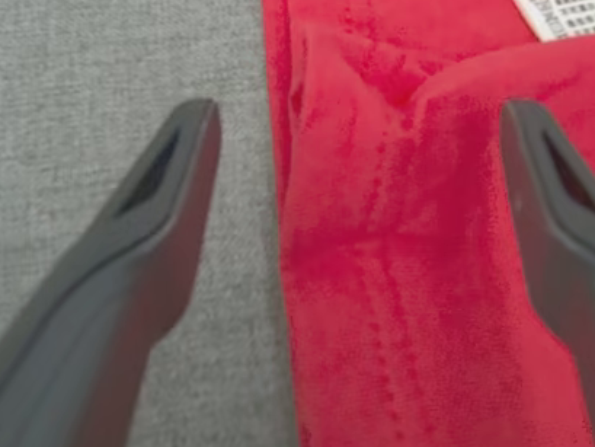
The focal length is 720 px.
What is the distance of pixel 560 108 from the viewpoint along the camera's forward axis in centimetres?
11.7

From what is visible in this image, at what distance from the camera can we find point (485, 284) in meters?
0.12

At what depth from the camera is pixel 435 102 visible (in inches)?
4.52

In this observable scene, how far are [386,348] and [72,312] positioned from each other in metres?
0.05

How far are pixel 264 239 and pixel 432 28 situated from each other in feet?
0.17

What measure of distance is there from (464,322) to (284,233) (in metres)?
0.03

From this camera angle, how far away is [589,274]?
0.07m

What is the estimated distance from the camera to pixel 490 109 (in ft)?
0.38

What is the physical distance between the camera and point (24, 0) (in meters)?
0.13

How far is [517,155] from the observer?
9.2 centimetres

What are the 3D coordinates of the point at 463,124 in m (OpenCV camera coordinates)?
(0.027, -0.016, 0.115)

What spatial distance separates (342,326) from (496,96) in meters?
0.04

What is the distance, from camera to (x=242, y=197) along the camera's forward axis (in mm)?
119

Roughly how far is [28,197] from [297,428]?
0.05 m

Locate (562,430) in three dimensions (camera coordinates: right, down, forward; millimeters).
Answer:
(39, 30, 110)

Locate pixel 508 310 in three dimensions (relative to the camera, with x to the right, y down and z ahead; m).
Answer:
(0.033, 0.013, 0.115)

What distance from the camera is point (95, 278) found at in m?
0.08
